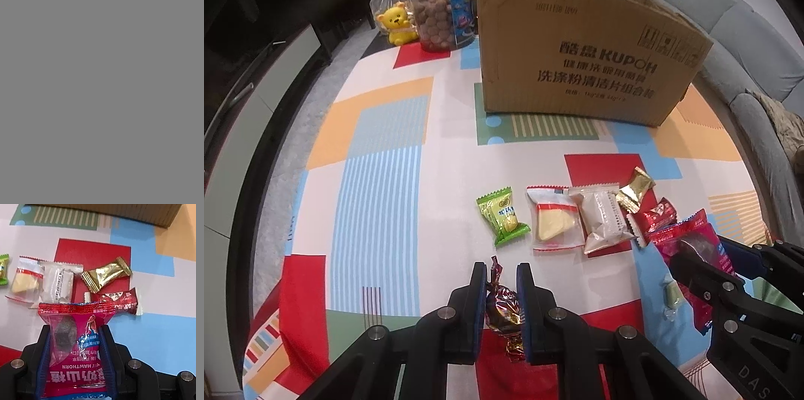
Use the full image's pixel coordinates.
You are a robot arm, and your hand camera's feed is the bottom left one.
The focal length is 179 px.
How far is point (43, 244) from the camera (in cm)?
23.3
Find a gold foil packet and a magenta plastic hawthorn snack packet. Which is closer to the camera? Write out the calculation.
Gold foil packet: pixel (105, 273), depth: about 19.9 cm
Magenta plastic hawthorn snack packet: pixel (75, 360), depth: about 9.5 cm
Compare the depths: 9.5 < 19.9
Closer: magenta plastic hawthorn snack packet
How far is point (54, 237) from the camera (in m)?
0.236
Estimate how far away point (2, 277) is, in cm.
20.7
